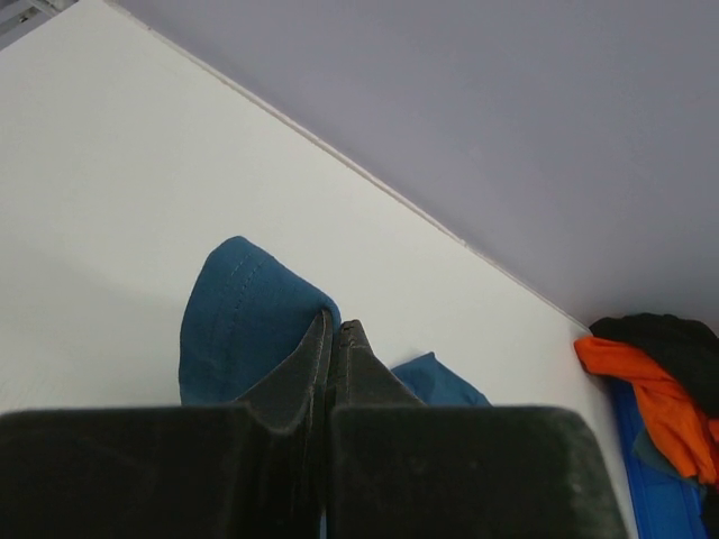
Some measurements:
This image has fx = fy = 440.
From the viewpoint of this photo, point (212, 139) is 48.4 centimetres away.
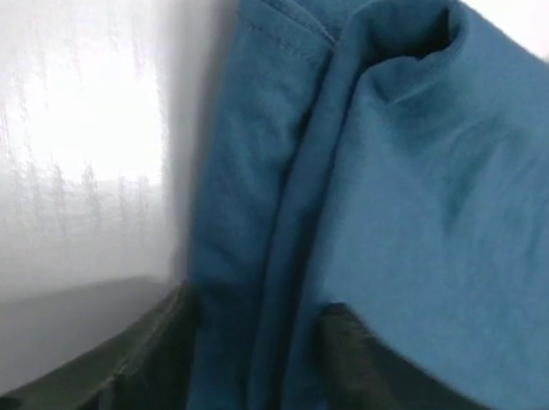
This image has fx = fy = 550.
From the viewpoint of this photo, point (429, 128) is 15.7 centimetres away.
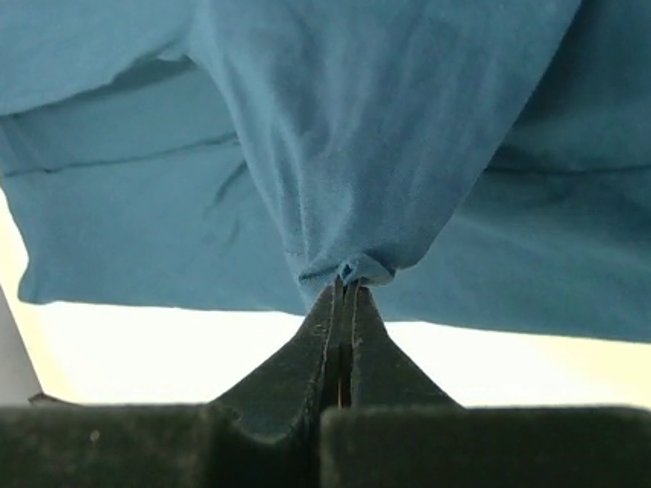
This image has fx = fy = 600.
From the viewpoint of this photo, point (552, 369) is 25.6 centimetres away.
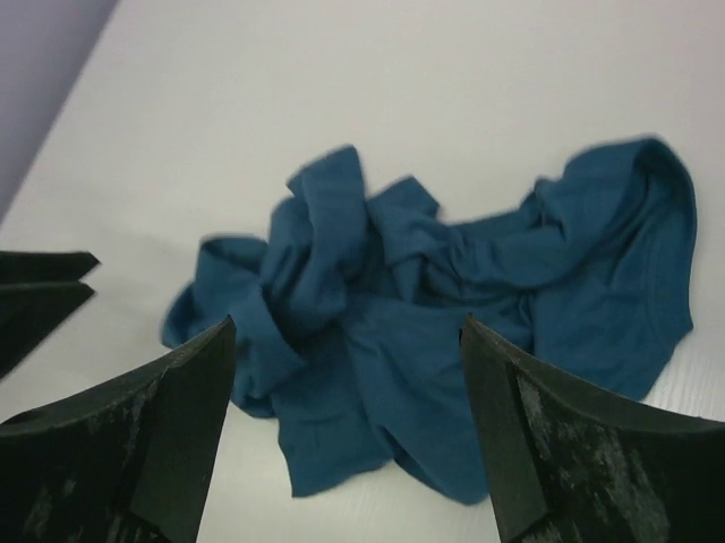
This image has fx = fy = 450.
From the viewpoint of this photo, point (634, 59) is 36.6 centimetres away.
